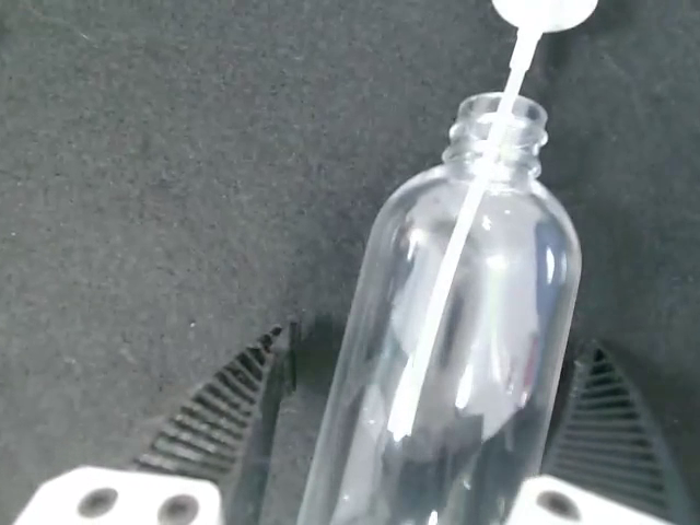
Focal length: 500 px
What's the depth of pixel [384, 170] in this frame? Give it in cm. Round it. 13 cm
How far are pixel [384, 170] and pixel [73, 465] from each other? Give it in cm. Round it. 12 cm
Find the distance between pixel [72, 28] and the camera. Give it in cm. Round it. 14 cm
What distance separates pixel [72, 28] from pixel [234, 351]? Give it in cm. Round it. 10 cm
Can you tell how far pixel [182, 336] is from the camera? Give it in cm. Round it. 14 cm
